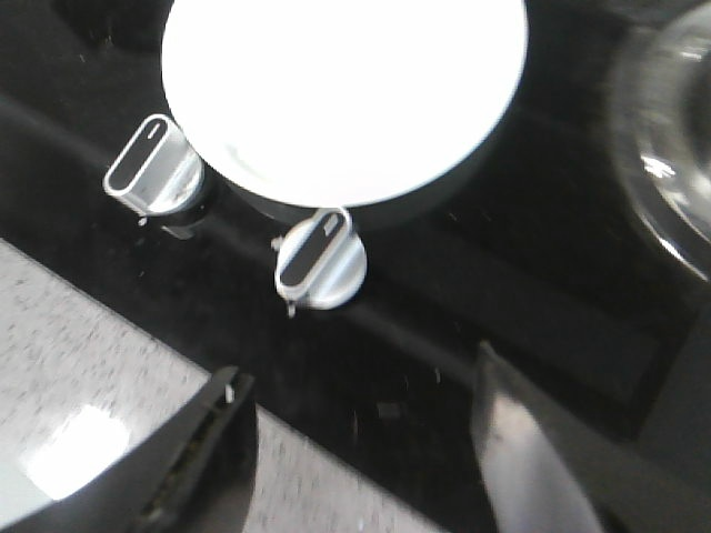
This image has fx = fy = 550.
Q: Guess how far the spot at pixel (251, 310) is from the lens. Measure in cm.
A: 27.2 centimeters
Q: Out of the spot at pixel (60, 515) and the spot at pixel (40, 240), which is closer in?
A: The spot at pixel (60, 515)
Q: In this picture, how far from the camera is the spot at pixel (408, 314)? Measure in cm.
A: 26.2 centimeters
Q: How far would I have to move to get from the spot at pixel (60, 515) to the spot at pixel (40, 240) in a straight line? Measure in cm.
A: 27.0 centimeters
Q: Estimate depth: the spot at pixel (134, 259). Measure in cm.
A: 28.7 centimeters
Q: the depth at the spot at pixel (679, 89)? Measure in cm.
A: 26.8 centimeters
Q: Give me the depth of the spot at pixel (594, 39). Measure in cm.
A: 28.9 centimeters
